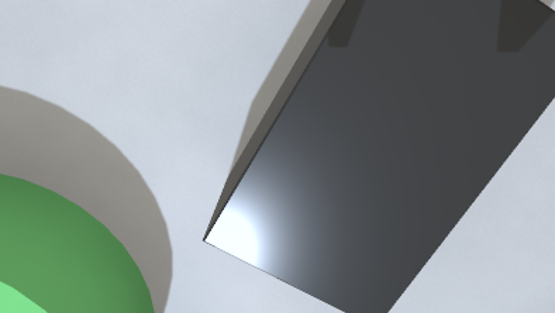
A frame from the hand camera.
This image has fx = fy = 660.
Operator: What's the distance from my viewpoint to the block at [392, 120]?
Robot: around 16.1 centimetres
Operator: Report the depth value at point [154, 48].
Robot: around 20.4 centimetres
Operator: What is the true 3D distance from point [196, 48] to point [61, 68]?
Robot: around 4.2 centimetres
